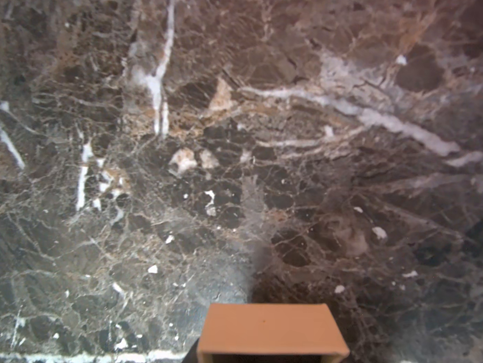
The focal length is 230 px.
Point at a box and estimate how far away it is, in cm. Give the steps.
Location: (286, 336)
Edges: (197, 358), (343, 358)
Size in the image = 343 - 197 = 146 px
Physical size ≈ 4.7 cm
Depth = focal length · physical size / size in the image = 230 · 4.7 / 146 = 7.4 cm
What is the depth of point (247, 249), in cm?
11.6
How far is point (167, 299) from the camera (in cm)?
13.1
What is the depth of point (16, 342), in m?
0.17
